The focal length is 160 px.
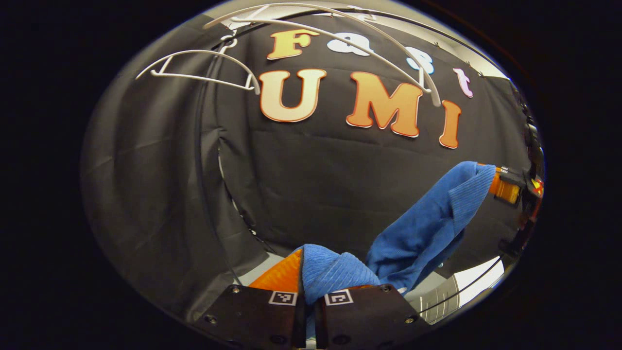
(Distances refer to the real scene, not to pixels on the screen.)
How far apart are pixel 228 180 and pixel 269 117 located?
47.8 centimetres

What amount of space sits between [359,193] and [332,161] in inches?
8.65

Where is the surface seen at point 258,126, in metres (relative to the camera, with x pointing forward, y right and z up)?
(0.703, -0.257, 0.284)

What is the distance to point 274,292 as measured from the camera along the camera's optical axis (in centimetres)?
6.8

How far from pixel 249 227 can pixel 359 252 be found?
783 mm

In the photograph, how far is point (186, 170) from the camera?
53.6cm

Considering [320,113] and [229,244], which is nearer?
[320,113]

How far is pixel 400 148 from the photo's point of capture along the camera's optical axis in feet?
1.911

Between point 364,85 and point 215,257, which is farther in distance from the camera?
point 215,257

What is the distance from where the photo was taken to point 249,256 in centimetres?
89.6

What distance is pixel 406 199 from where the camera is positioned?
66.9 centimetres

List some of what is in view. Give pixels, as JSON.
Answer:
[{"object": "white hangers", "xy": [360, 47]}, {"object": "blue garment", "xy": [427, 218]}]

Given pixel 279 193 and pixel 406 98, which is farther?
pixel 279 193

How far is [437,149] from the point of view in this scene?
53.1 cm

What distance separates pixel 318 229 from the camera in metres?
0.860

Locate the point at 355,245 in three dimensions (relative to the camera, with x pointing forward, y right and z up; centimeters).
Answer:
(84.8, 28.1, -48.3)

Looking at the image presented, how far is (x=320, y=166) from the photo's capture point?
0.703 m

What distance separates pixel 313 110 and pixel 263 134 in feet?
0.911
